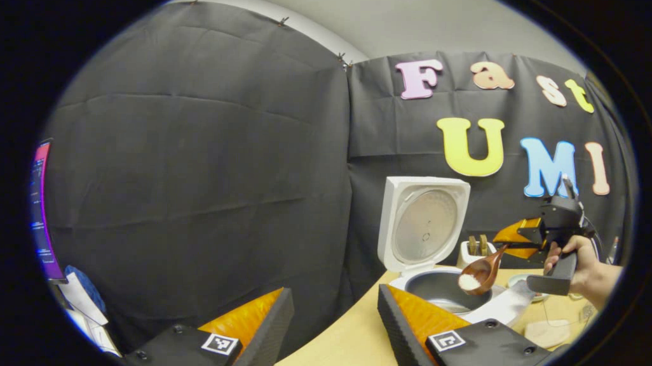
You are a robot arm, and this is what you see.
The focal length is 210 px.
Find the real distance, not the image one, between point 459,196 and point 173,144. In millimetres, please.
=> 852 millimetres
Which is the more faraway one, point 180,237 or point 241,88?
=> point 241,88
Can the camera see the inner pot right now? (yes/no)
=> yes
